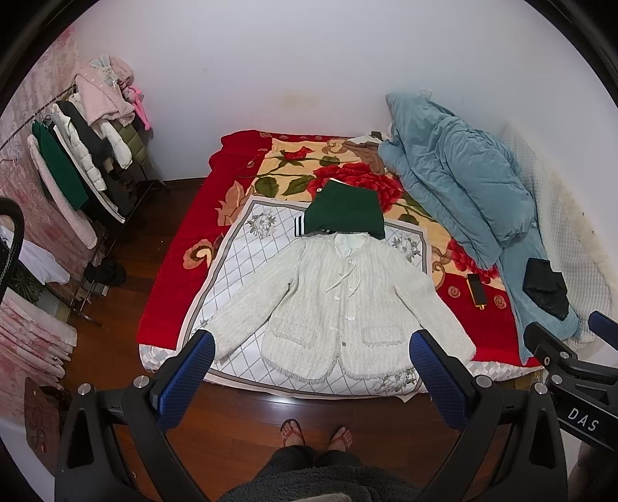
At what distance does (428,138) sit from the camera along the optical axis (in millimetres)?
1017

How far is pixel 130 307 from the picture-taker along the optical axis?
4.060 ft

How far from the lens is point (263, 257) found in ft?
3.00

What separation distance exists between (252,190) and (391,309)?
0.86 meters

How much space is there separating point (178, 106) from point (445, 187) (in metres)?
1.81

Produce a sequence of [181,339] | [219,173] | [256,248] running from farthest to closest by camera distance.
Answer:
[219,173] > [256,248] > [181,339]

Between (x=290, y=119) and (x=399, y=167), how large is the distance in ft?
2.61

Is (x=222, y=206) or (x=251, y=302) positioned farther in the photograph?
(x=222, y=206)

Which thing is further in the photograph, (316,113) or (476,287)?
(316,113)

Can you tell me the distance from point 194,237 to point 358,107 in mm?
1240

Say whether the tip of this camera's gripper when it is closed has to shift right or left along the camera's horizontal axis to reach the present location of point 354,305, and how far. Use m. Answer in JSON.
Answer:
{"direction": "right", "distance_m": 0.151}

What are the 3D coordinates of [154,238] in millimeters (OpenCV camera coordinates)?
(-1198, -180, 1531)

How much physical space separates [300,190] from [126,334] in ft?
4.63

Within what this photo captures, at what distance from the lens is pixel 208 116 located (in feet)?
4.41

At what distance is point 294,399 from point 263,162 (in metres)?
1.28

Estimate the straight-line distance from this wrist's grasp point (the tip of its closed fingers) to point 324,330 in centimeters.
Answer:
62.5

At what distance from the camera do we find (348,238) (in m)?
0.94

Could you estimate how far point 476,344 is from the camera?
0.69 meters

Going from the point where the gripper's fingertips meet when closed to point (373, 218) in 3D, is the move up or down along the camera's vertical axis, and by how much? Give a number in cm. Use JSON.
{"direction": "up", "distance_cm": 21.7}

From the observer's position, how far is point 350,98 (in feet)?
3.98

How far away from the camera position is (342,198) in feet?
3.29

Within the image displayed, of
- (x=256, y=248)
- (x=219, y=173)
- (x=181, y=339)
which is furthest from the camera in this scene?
(x=219, y=173)

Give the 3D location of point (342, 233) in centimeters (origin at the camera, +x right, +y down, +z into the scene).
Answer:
(13.2, -11.9, 95.4)

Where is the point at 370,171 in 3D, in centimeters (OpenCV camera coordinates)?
(34.1, -50.9, 123.3)

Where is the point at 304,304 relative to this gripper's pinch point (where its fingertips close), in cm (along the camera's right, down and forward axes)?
(-1.8, 10.9, 65.6)

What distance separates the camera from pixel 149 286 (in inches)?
52.35
